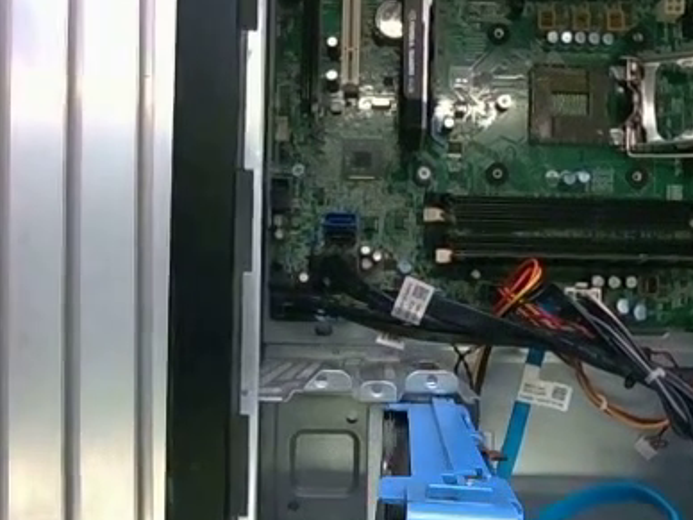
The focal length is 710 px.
- Range to the point at (275, 302), in inches? Answer in a sentence.
- The estimated depth of the point at (275, 302) from the camera is 14.4 in.
- Range to the motherboard at (540, 77), in inches? Answer in a sentence.
- The estimated depth of the motherboard at (540, 77) from the camera is 14.7 in.
- Range to the point at (324, 154), in inches? Answer in a sentence.
- The estimated depth of the point at (324, 154) from the camera is 14.8 in.
